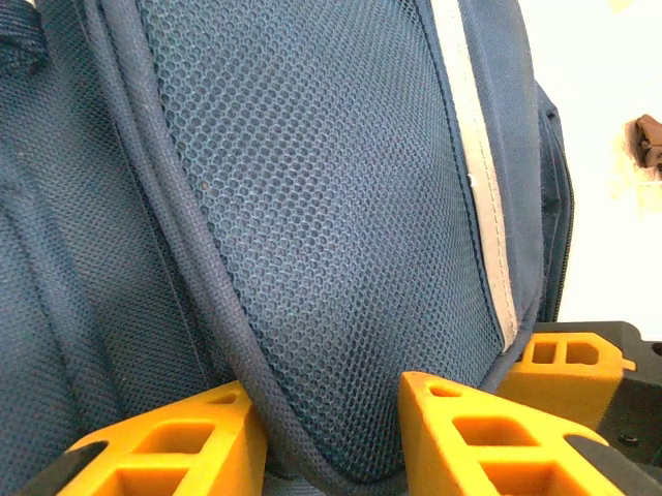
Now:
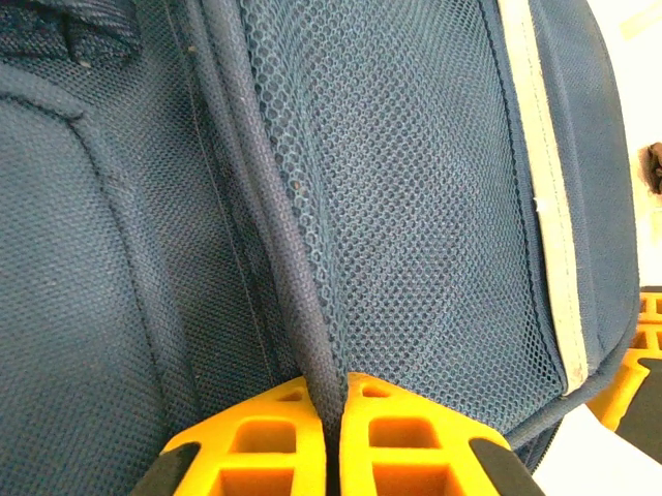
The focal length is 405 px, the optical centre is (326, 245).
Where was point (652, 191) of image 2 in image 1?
[638, 165]
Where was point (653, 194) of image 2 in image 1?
[639, 168]
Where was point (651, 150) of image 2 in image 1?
[638, 123]
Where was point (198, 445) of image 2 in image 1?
on the gripper
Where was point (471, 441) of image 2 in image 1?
on the gripper
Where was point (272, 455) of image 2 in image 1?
on the gripper
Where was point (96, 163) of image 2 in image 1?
out of view
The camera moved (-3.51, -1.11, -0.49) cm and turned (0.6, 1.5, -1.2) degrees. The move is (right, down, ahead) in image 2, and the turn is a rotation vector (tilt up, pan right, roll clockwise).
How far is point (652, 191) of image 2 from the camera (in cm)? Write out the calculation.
In image 1: (638, 165)
Lens distortion: small
With the camera's turn undone = (638, 165) rotated by (-0.6, -1.5, 1.2) degrees = (622, 177)
Disparity in x = 622 - 652 = -30 px
Pixels from centre = 622 - 326 = 296 px
Depth = (focal length * move right - pixels from centre * move ahead) / disparity = (405 * (-3.51) - 296 * (-0.49)) / (-30) = (-1421.55 - (-145.04)) / (-30) = -1276.51 / (-30) = 42.6 cm
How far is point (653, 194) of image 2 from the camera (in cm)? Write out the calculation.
In image 1: (639, 168)
Lens distortion: small
With the camera's turn undone = (639, 168) rotated by (-0.6, -1.5, 1.2) degrees = (623, 180)
Disparity in x = 623 - 653 = -30 px
Pixels from centre = 623 - 326 = 297 px
Depth = (focal length * move right - pixels from centre * move ahead) / disparity = (405 * (-3.51) - 297 * (-0.49)) / (-30) = (-1421.55 - (-145.53)) / (-30) = -1276.02 / (-30) = 42.5 cm
